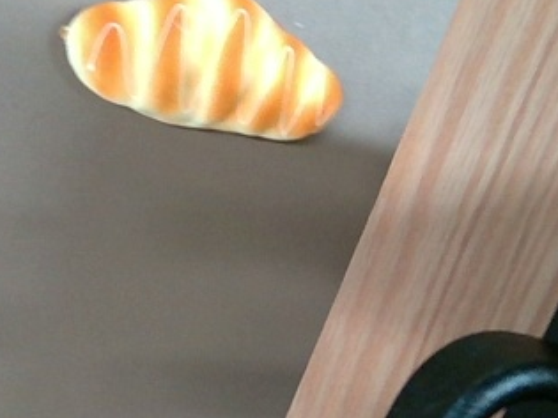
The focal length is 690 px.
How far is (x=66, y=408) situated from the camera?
1.167 feet

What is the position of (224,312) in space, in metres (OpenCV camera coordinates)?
(-0.030, 0.057, 0.376)

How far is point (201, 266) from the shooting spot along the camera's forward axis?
36.6cm

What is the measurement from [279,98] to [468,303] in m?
0.187

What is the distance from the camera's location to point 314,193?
14.96 inches

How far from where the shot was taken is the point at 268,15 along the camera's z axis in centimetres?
33.1

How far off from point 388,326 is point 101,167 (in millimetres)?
198

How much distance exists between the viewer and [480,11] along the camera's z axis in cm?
19.4

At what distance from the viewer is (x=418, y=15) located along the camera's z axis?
0.378 meters

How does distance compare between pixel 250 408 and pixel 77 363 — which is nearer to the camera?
pixel 77 363

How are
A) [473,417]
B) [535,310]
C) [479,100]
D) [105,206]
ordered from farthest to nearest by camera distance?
[105,206], [479,100], [535,310], [473,417]

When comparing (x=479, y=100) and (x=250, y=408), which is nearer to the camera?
(x=479, y=100)

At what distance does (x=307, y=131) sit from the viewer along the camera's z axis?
0.349 m

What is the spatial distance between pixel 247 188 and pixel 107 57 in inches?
4.07

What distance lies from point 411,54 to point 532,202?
23.8cm

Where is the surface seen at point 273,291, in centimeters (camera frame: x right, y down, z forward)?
(-0.3, 4.6, 38.4)

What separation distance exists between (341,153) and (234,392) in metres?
0.146

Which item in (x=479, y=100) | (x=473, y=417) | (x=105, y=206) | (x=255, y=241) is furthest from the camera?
(x=255, y=241)

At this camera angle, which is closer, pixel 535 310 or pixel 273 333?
pixel 535 310

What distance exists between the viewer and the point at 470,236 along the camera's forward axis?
171 mm

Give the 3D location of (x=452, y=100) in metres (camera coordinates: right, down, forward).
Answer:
(0.045, -0.028, 0.193)

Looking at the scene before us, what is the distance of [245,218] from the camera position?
36.9cm

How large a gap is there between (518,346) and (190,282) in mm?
260
